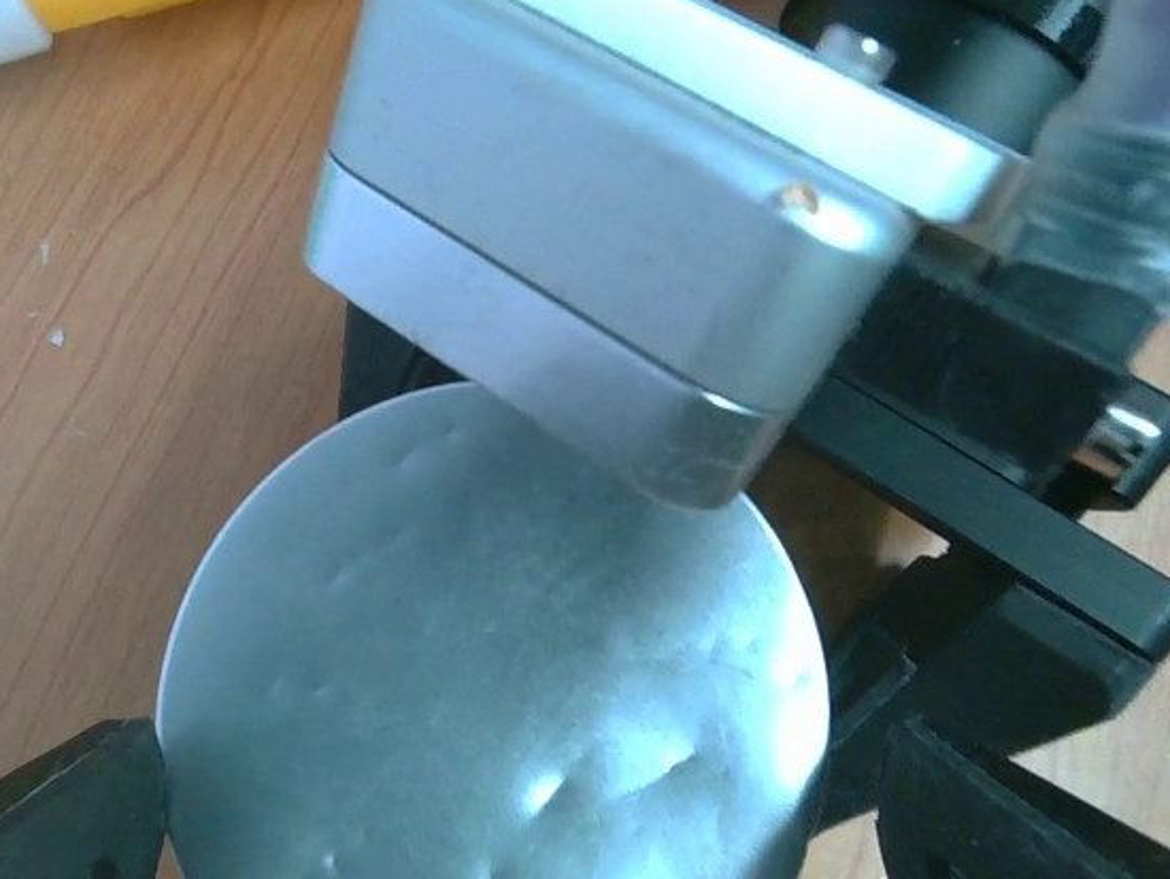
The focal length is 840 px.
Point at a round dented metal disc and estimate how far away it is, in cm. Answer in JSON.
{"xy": [492, 703], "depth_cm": 10.8}
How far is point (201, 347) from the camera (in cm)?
19.4
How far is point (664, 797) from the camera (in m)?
0.10
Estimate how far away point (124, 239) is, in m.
0.20
